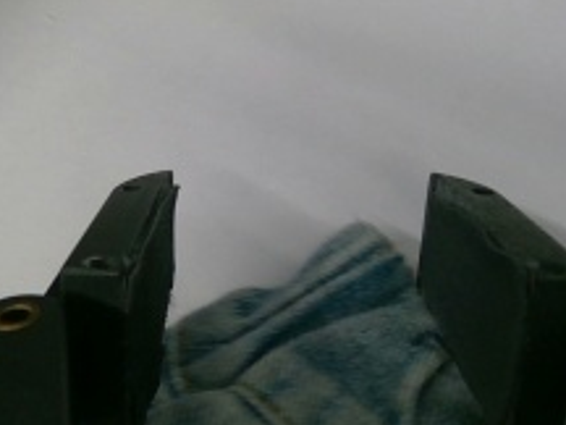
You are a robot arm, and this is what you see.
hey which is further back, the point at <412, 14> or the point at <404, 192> The point at <412, 14>.
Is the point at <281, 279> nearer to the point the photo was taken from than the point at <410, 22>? Yes.
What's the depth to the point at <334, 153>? Roughly 0.138 meters.
